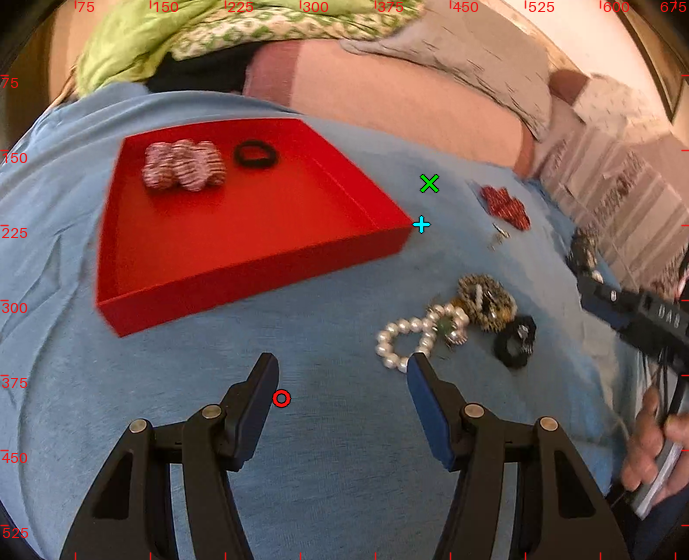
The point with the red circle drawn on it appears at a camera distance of 13.1 cm.
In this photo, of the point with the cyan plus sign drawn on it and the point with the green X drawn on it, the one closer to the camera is the point with the cyan plus sign drawn on it.
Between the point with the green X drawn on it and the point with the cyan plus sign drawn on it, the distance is 12.3 cm.
